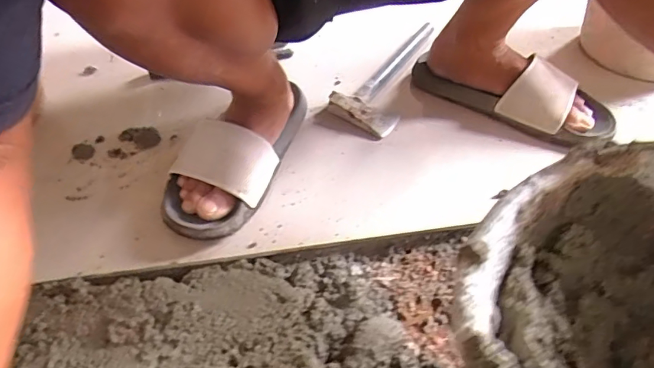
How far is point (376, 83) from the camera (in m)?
0.69
